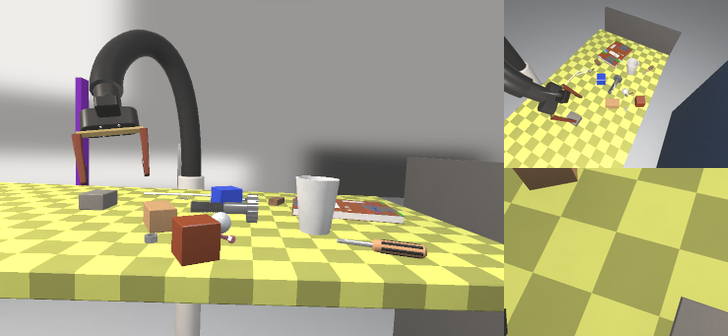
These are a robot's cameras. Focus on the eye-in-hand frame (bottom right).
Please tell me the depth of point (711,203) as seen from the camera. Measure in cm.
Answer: 19.9 cm
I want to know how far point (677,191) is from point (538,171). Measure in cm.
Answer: 9.9 cm
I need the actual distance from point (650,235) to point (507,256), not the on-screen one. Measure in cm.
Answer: 10.0 cm
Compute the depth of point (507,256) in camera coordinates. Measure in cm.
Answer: 21.2 cm
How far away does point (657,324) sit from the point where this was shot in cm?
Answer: 17.8 cm
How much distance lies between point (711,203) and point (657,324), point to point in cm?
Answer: 8.7 cm
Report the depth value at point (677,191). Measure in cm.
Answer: 20.7 cm
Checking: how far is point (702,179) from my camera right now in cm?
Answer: 20.7 cm
